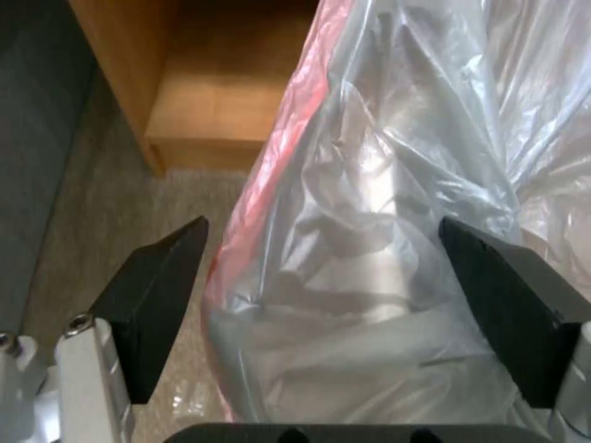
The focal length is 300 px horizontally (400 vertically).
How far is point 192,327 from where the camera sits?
0.367 meters

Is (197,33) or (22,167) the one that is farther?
(197,33)

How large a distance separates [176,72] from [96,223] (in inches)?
7.54

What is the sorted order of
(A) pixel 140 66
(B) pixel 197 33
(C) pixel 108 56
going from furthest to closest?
(B) pixel 197 33 > (A) pixel 140 66 > (C) pixel 108 56

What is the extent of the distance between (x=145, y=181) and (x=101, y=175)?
2.58 inches

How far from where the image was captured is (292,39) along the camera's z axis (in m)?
0.455

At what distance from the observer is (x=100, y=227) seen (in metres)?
0.407

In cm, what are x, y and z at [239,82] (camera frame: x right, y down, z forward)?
(-7.8, -14.7, 42.2)

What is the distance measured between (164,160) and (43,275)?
0.185 metres

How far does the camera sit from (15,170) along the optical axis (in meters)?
0.357

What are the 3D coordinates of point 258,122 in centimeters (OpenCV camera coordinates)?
(-4.9, -9.8, 39.8)

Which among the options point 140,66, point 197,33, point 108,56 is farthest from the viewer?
point 197,33

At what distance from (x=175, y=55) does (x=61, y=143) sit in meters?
0.187

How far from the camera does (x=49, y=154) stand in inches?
16.01

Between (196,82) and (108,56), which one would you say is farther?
(196,82)

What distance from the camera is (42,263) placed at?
38.8 cm

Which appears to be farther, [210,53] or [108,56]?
[210,53]

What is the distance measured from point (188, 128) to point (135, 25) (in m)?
0.104

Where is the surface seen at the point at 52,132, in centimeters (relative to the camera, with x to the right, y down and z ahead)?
(-33.5, -9.2, 41.2)

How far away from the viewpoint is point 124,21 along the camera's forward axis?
328 mm

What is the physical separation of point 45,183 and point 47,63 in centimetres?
12.1

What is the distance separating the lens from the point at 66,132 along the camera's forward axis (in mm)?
439

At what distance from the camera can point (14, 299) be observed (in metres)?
0.352
